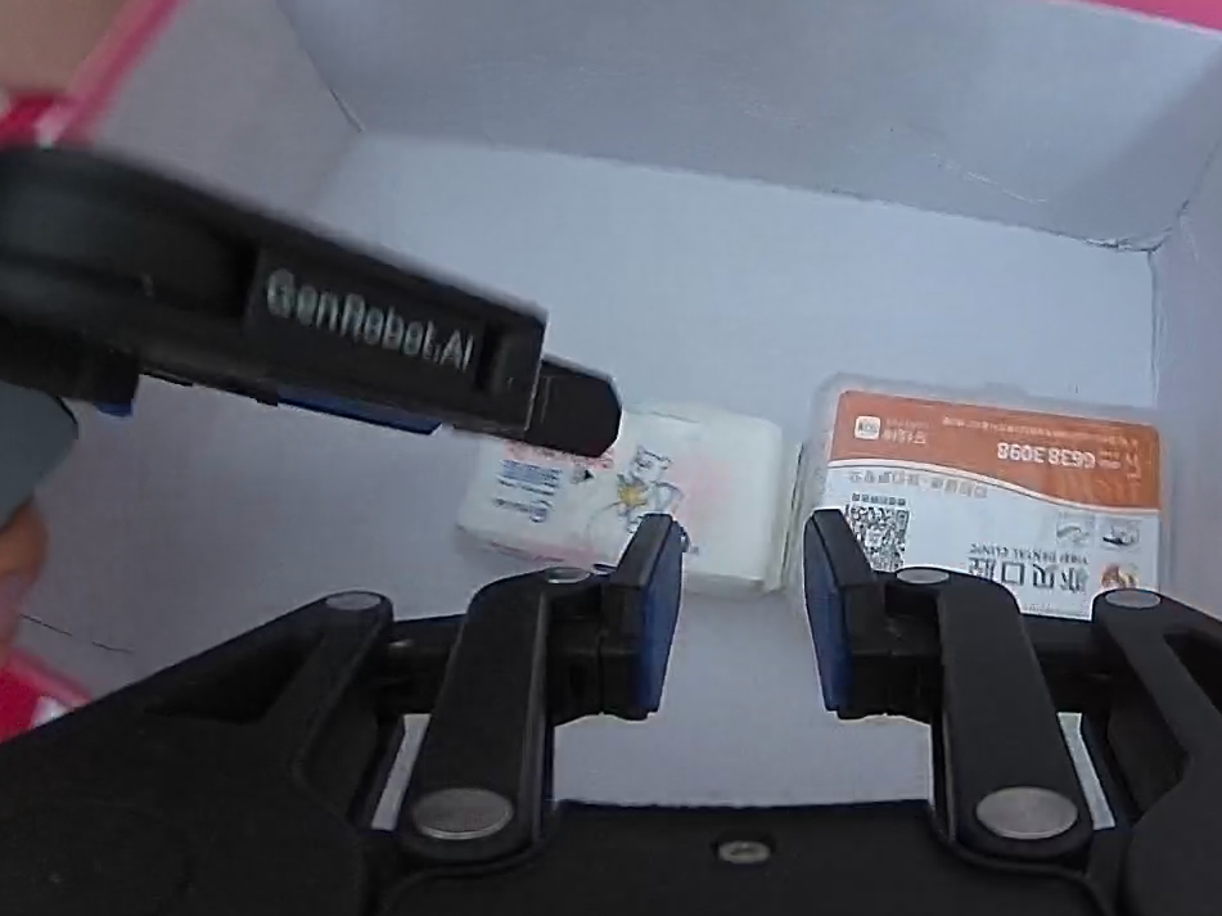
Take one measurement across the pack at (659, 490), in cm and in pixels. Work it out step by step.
Actual size ≈ 7.9 cm
Endpoints: (479, 458), (786, 514)
Size in pixels = √((786 - 479)² + (514 - 458)²) = 312 px
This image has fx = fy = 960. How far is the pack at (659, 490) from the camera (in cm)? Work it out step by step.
Depth = focal length · actual size / size in pixels = 960 · 7.9 / 312 = 24.3 cm
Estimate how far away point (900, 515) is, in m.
0.21
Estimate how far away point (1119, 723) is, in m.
0.08
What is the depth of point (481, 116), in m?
0.30
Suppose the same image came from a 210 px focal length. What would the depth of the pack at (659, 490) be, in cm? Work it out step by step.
Depth = focal length · actual size / size in pixels = 210 · 7.9 / 312 = 5.3 cm
